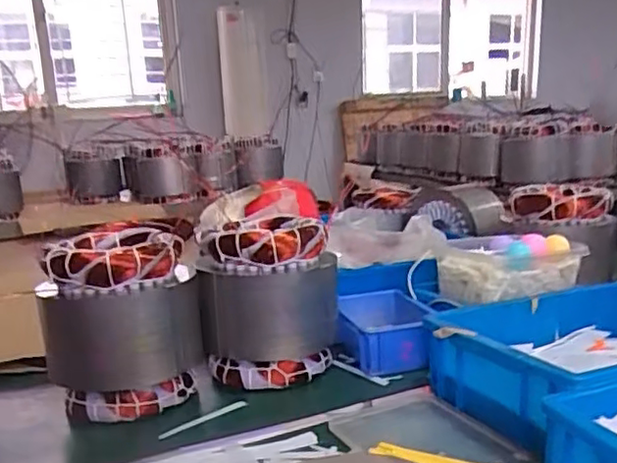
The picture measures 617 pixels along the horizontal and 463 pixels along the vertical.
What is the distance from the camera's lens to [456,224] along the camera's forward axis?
1.091 meters

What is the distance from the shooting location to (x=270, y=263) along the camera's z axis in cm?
63.2

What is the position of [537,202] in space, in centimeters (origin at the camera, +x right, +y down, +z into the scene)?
(31.6, -3.8, 89.6)

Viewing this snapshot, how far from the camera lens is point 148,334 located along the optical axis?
1.869 feet

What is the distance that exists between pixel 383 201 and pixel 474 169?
2.546 ft

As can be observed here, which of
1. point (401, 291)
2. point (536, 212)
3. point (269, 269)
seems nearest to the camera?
point (269, 269)

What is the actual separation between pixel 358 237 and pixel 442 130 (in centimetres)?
124.9

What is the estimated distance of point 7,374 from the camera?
28.70 inches

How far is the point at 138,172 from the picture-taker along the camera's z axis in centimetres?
221.4

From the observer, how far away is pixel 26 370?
2.407 feet

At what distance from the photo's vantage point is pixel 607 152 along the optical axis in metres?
1.675

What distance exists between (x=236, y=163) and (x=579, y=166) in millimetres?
1019

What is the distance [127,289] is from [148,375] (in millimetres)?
82

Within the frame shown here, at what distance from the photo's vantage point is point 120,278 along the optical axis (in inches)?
22.78

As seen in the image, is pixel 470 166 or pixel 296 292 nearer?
pixel 296 292

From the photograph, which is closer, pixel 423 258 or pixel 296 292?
pixel 296 292

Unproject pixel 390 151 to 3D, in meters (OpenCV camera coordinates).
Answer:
(0.279, -0.266, 2.211)

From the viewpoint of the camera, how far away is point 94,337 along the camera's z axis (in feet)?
1.862

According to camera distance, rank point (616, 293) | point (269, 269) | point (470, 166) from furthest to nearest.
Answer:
1. point (470, 166)
2. point (616, 293)
3. point (269, 269)

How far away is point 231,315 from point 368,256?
0.709ft

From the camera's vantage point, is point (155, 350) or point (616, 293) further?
point (616, 293)

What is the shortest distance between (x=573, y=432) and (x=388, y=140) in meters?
1.847

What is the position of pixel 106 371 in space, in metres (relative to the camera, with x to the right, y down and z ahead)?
(-0.186, 0.128, 0.569)
